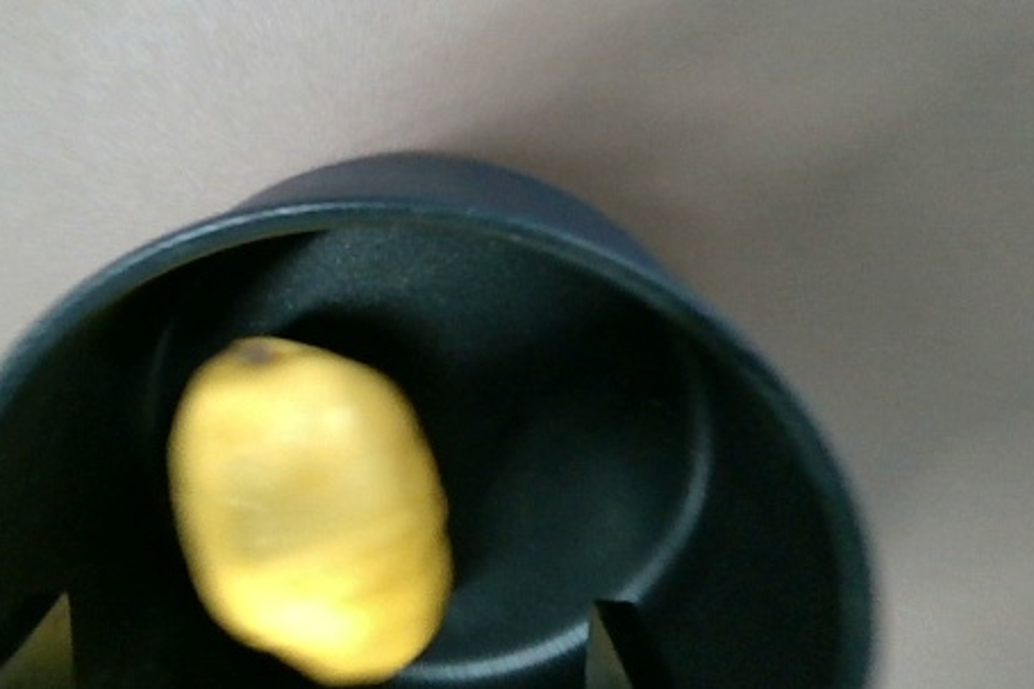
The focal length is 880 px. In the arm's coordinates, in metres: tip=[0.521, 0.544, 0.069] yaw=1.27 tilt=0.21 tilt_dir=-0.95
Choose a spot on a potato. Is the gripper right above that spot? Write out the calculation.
Potato: pixel (310, 510)
Where the gripper would land: (356, 548)
Gap right in the picture ~ -0.010 m
Gap up in the picture ~ 0.008 m
Picture right, in the arm's axes = (cos(yaw), sin(yaw)) = (cos(1.27), sin(1.27)) = (0.296, 0.955)
Picture up, in the arm's axes = (-sin(yaw), cos(yaw)) = (-0.955, 0.296)
Move = gap right * picture right + gap up * picture up = -0.010 * (0.296, 0.955) + 0.008 * (-0.955, 0.296) = (-0.011, -0.007) m
Goal = tip + move = (0.521, 0.544) + (-0.011, -0.007) = (0.510, 0.537) m
Length of the move = sqrt((-0.011)**2 + (-0.007)**2) = 0.013 m
Lined up (within 0.02 m)? 0.013 < 0.02, so yes
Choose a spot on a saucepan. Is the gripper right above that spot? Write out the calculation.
Saucepan: pixel (571, 476)
Where the gripper would land: (356, 548)
Gap right in the picture ~ 0.048 m
Gap up in the picture ~ -0.007 m, ignoring height (the point only appears above the landing spot because of the viewpoint)
Picture right, in the arm's axes = (cos(yaw), sin(yaw)) = (cos(1.27), sin(1.27)) = (0.296, 0.955)
Picture up, in the arm's axes = (-sin(yaw), cos(yaw)) = (-0.955, 0.296)
Move = gap right * picture right + gap up * picture up = 0.048 * (0.296, 0.955) + (-0.007) * (-0.955, 0.296) = (0.021, 0.044) m
Goal = tip + move = (0.521, 0.544) + (0.021, 0.044) = (0.542, 0.588) m
Length of the move = sqrt(0.021**2 + 0.044**2) = 0.049 m
Lined up (within 0.02 m)? 0.049 >= 0.02, so no
